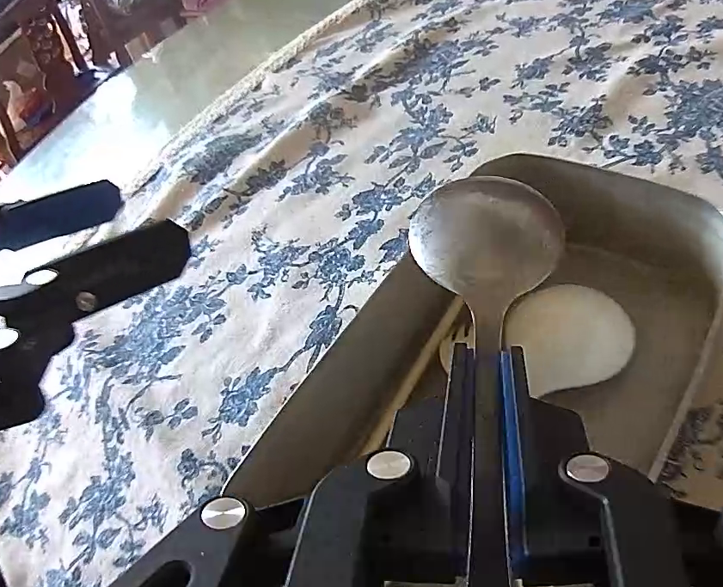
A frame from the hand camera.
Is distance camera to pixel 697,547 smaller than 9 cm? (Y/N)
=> Y
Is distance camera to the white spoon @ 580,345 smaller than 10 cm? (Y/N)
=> N
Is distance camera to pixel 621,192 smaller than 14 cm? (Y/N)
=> N
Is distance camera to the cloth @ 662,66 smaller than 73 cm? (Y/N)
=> Y
